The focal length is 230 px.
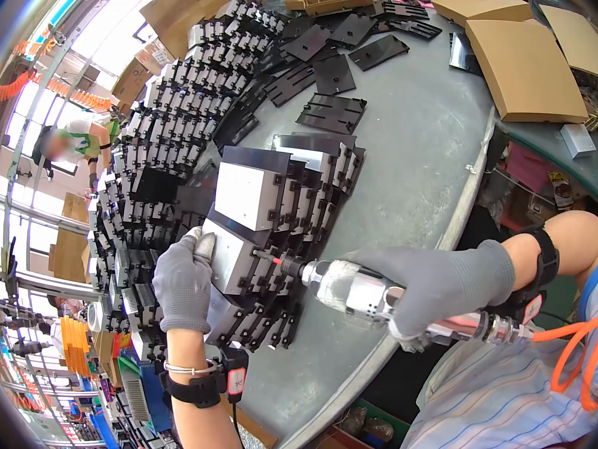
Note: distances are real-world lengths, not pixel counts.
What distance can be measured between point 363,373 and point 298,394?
4.96 inches

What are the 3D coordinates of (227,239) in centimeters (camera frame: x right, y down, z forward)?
(-8.0, 1.7, 24.8)

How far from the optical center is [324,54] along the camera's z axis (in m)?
0.46

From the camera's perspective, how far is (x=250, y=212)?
0.24 metres

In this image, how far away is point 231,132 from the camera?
1.760ft

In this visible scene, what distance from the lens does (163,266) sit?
0.21 metres

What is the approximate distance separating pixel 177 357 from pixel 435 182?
398 mm

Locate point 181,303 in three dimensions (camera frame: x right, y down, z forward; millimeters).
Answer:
(-113, 75, 190)

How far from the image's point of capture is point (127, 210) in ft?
1.61

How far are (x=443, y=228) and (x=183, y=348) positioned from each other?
1.170ft

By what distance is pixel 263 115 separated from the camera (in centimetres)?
52.0

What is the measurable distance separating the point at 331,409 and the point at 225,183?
1.291 feet

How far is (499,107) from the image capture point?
24.4cm

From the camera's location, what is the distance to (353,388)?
0.29 meters

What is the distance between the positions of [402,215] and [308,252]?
0.15 meters

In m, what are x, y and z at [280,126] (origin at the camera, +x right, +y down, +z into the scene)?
(-0.043, -0.218, 0.480)

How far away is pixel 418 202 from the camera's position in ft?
1.01

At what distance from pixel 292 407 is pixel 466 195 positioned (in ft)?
1.54
